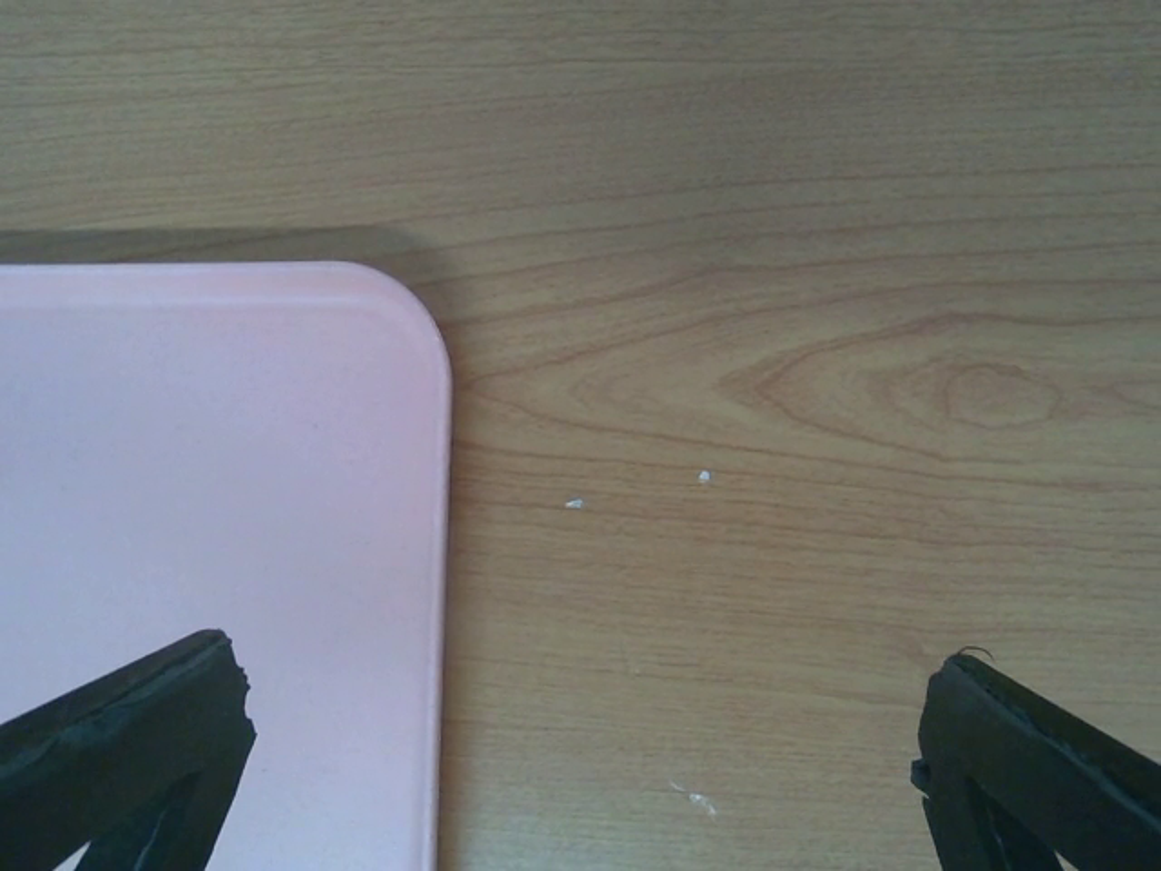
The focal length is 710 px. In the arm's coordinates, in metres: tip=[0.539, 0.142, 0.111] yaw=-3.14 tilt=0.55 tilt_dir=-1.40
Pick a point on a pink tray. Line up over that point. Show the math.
Pink tray: pixel (224, 434)
Spot straight below the gripper: (629, 595)
Error right in the image ≈ -0.117 m
Error up in the image ≈ 0.043 m
Image right, in the arm's axes = (cos(yaw), sin(yaw)) = (cos(-3.14), sin(-3.14)) = (-1.000, -0.002)
Image up, in the arm's axes = (-sin(yaw), cos(yaw)) = (0.002, -1.000)
Move = error right × image right + error up × image up = -0.117 × (-1.000, -0.002) + 0.043 × (0.002, -1.000) = (0.117, -0.043) m
Target = tip + move = (0.539, 0.142) + (0.117, -0.043) = (0.656, 0.099) m
Distance to move = √(0.117² + (-0.043)²) = 0.125 m
Lined up before moving (within 0.02 m)? 0.125 ≥ 0.02, so no
